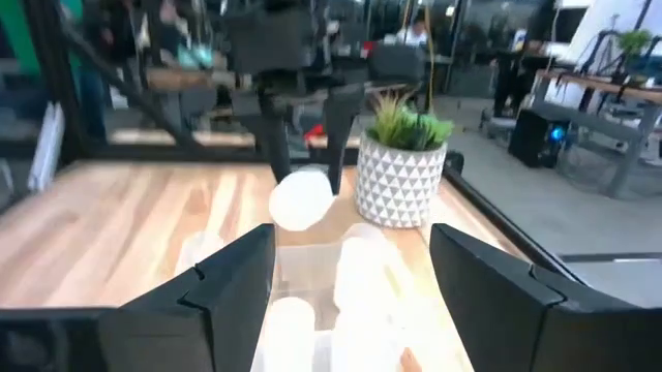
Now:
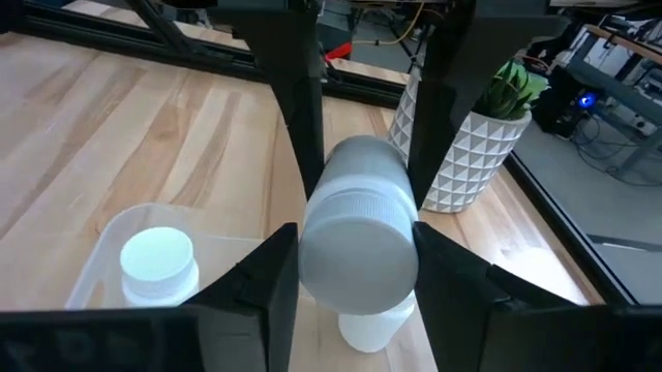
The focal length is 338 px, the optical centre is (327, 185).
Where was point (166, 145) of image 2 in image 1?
[198, 216]
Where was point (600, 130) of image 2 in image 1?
[580, 157]
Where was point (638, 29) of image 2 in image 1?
[582, 66]
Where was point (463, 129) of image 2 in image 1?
[398, 162]
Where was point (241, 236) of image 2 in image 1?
hidden
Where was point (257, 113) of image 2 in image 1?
[259, 185]
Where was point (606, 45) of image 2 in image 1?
[558, 84]
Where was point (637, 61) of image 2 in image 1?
[592, 92]
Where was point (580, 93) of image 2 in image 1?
[550, 128]
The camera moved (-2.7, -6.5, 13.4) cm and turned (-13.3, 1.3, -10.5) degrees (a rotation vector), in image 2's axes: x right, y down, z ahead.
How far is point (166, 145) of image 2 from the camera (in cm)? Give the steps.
Same point in image 1: (198, 216)
Lens distortion: small
With the camera's turn undone = (198, 216) rotated by (13.3, -1.3, 10.5) degrees = (191, 112)
Parallax in y = 112 − 145 = -33 px
Pixels from centre = 112 − 185 = -73 px
Depth = (focal length × move down − pixels from centre × move ahead) ÷ parallax = (338 × (-6.5) − (-73) × 13.4) ÷ (-33) = (-2197 − (-978.2)) ÷ (-33) = -1218.8 ÷ (-33) = 36.9 cm
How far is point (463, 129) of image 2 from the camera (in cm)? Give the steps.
Same point in image 1: (398, 162)
Lens distortion: small
With the camera's turn undone = (398, 162) rotated by (13.3, -1.3, 10.5) degrees = (403, 95)
Parallax in x = 403 − 463 = -60 px
Pixels from centre = 403 − 327 = 76 px
Depth = (focal length × move right − pixels from centre × move ahead) ÷ parallax = (338 × (-2.7) − 76 × 13.4) ÷ (-60) = (-912.6 − 1018.4) ÷ (-60) = -1931 ÷ (-60) = 32.2 cm
